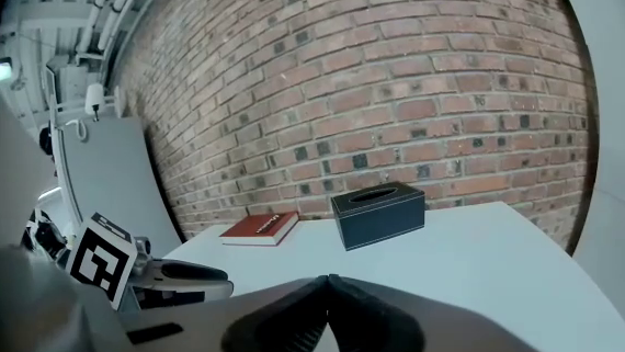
Input: How wide must the gripper open to fit around the black tissue box at (373, 215)? Reply in plain English.
Output: 126 millimeters, roughly.
